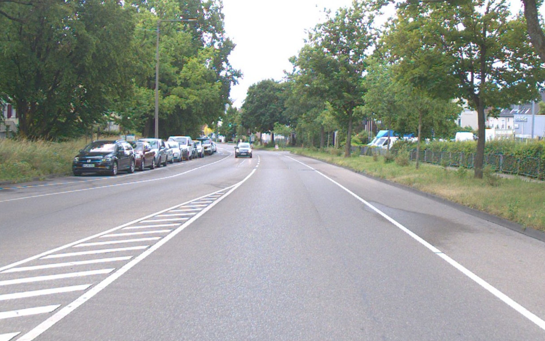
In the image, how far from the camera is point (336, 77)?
57287 millimetres

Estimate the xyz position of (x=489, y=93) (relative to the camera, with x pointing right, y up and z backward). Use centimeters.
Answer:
(702, 236, -2284)

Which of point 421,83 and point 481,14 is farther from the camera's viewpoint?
point 481,14

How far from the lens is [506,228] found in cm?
1336

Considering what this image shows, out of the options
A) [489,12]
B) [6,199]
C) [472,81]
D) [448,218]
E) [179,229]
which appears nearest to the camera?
[179,229]

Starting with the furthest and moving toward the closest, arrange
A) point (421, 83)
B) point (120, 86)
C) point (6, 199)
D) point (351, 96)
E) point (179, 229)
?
1. point (351, 96)
2. point (120, 86)
3. point (421, 83)
4. point (6, 199)
5. point (179, 229)

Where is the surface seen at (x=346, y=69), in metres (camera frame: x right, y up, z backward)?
(5.56, 7.19, -53.61)

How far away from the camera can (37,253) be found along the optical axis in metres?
10.4

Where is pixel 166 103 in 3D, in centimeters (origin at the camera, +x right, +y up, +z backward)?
(-1088, 654, -7425)

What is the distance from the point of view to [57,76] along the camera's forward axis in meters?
42.3

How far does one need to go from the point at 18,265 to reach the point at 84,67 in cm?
3563

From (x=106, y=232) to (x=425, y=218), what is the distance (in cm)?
653

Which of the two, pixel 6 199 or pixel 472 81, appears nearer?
pixel 6 199

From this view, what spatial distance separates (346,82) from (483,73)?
3238 cm

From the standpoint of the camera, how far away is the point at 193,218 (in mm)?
14644

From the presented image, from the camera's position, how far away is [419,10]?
69.1ft

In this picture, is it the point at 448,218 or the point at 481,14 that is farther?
the point at 481,14

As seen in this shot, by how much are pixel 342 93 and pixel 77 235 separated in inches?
1765

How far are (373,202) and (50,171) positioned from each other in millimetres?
15576

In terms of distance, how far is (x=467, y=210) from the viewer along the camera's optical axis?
16.5 m

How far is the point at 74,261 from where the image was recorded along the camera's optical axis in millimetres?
9615

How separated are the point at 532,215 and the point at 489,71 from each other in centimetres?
1237

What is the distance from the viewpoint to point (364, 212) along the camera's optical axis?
16.2 meters
